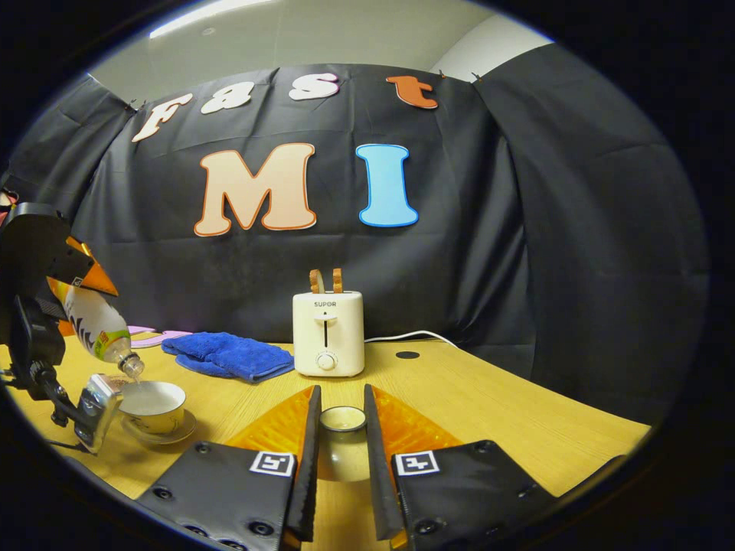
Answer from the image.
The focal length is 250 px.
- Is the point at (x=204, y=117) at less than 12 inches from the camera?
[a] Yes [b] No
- b
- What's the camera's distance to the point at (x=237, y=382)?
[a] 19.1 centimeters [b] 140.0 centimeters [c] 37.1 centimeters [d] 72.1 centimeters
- c
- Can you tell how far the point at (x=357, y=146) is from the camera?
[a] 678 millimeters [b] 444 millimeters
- a
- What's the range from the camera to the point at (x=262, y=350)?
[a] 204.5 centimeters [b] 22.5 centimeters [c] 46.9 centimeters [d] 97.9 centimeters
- c
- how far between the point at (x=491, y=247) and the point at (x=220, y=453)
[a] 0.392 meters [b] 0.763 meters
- b
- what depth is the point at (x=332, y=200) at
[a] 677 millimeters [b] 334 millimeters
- a
